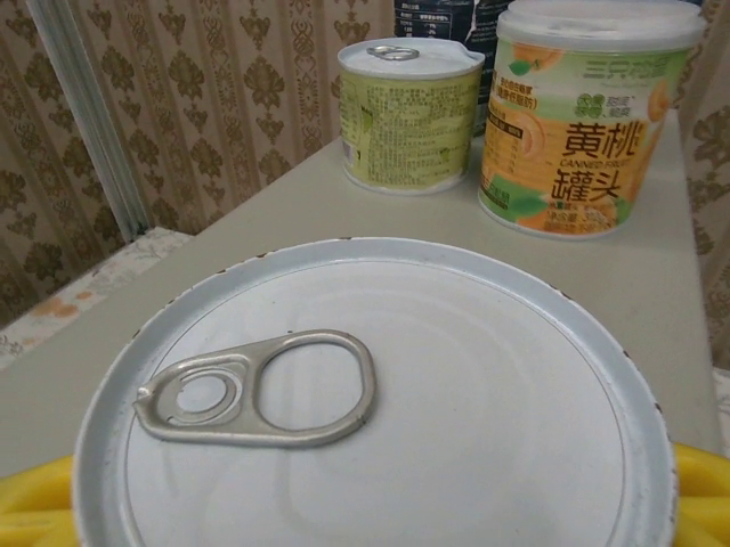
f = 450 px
After swapping the positions of the fruit-printed can at (586,71) and the white-lidded can at (408,90) in an editor, which side of the fruit-printed can at (586,71) is the white-lidded can at (408,90) on, right or left?
1. left
2. right
2
To crop this photo so the fruit-printed can at (586,71) is cut out but the white-lidded can at (408,90) stays in, which side should be trimmed: right or left?
1. right
2. left
1
